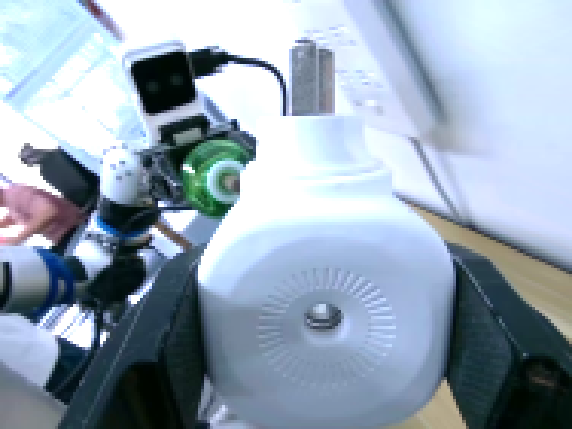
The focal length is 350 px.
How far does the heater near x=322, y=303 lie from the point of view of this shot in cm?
7.6
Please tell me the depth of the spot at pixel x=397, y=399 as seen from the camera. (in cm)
7.9
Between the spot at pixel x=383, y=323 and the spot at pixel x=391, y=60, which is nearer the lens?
spot at pixel x=383, y=323
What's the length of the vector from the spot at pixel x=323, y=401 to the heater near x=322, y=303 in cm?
2.4
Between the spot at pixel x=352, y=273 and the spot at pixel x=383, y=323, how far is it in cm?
1.4
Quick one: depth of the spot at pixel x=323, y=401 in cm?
8.0
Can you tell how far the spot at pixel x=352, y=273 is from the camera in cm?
7.3
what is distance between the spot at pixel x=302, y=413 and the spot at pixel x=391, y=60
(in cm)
24.9
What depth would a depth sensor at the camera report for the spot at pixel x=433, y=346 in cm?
7.6
